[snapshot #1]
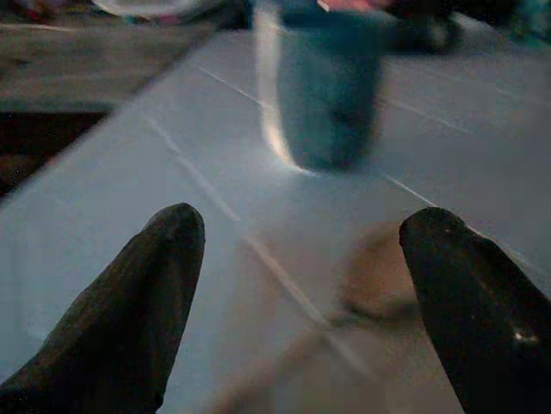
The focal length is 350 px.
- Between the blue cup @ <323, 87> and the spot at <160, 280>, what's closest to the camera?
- The spot at <160, 280>
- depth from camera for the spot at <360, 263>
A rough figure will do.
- 166 millimetres
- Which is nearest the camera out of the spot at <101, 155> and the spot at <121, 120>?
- The spot at <101, 155>
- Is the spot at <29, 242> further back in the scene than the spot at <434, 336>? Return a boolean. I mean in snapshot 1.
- True
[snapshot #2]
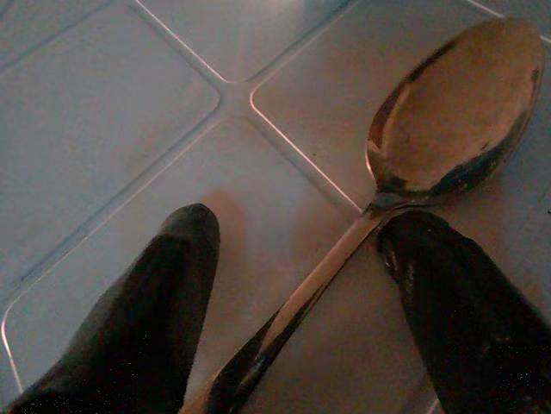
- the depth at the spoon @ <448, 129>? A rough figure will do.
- 101 millimetres
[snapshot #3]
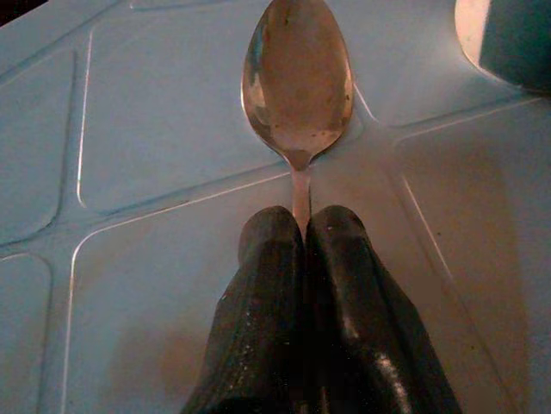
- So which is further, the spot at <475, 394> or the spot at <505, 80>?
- The spot at <505, 80>
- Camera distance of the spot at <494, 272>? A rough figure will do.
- 95 millimetres
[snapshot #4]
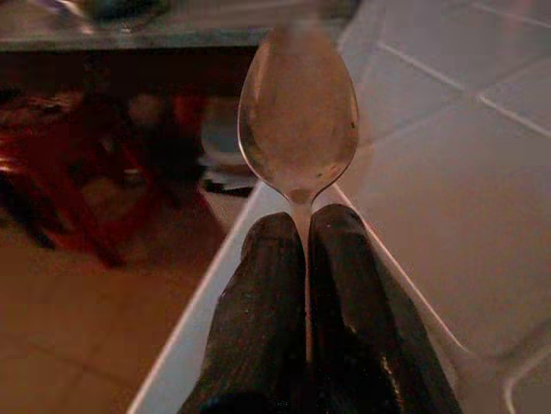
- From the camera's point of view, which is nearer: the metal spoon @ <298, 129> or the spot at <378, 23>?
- The metal spoon @ <298, 129>
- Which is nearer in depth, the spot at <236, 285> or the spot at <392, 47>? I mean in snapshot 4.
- The spot at <236, 285>
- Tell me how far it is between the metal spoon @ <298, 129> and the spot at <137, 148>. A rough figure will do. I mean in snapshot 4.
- 912 millimetres
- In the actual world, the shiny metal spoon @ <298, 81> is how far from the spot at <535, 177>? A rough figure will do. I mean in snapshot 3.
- 82 millimetres
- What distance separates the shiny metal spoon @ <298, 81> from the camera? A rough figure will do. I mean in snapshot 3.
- 125 millimetres
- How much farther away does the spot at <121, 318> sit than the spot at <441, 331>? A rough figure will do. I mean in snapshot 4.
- 769 millimetres
